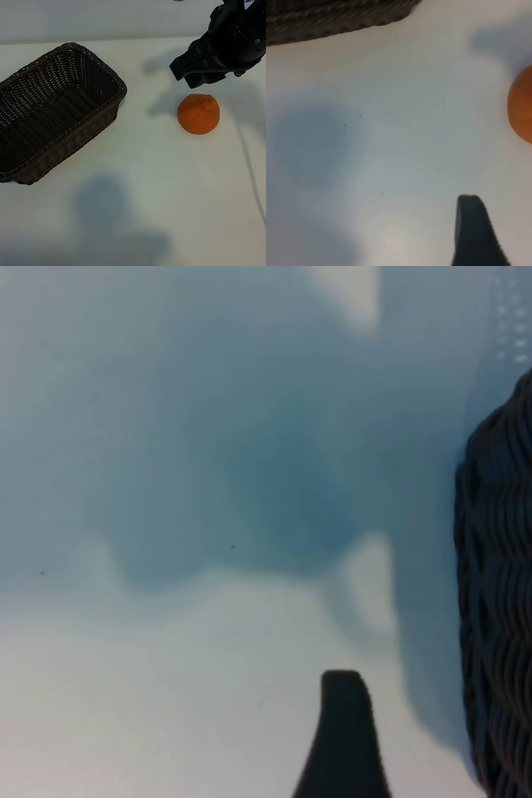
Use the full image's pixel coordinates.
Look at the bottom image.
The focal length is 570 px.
Q1. Now find how far pixel <222, 481> is from pixel <379, 383>. Measure in inches. Format: JSON
A1. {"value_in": 2.4}

Q2. Depth of pixel <142, 615> from the viewer? Measure in inches. Format: JSON
A2. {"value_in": 6.9}

Q3. Quick one: depth of pixel <355, 468>? Measure in inches. Format: JSON
A3. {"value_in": 7.4}

Q4. What distance is pixel <245, 663> from the camera at? Measure in inches. Format: JSON
A4. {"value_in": 7.2}

